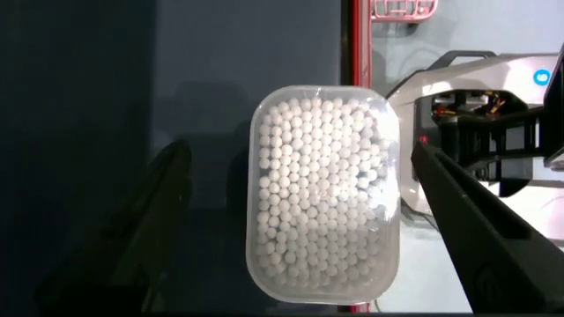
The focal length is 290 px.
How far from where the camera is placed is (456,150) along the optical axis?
2.775 feet

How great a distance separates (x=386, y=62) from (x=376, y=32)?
115 mm

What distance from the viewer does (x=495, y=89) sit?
2.701 ft

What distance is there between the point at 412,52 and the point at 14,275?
1170mm

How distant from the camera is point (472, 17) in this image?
3.397ft

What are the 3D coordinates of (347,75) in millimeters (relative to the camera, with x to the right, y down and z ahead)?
(49, -65, 212)

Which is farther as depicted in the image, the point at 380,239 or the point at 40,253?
the point at 40,253

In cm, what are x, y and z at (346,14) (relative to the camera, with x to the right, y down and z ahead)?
(4.9, -11.0, 21.1)

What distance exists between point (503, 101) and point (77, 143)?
1037 mm

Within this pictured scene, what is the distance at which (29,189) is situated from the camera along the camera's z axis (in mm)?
211

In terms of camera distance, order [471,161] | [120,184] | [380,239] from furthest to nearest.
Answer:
[471,161]
[120,184]
[380,239]

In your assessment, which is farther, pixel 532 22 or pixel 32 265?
pixel 532 22

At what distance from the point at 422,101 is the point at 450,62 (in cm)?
17.9

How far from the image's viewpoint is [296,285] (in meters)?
0.115

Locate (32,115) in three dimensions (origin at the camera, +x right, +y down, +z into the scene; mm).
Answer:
(-181, -36, 211)

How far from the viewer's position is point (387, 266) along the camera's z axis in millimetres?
113

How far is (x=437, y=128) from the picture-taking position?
0.854 metres

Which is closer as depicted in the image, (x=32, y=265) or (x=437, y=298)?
(x=32, y=265)

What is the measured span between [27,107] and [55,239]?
98mm

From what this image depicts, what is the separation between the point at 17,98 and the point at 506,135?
96.9cm

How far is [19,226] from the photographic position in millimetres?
211

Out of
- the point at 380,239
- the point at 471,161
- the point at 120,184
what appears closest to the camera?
the point at 380,239

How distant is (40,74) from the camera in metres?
0.210
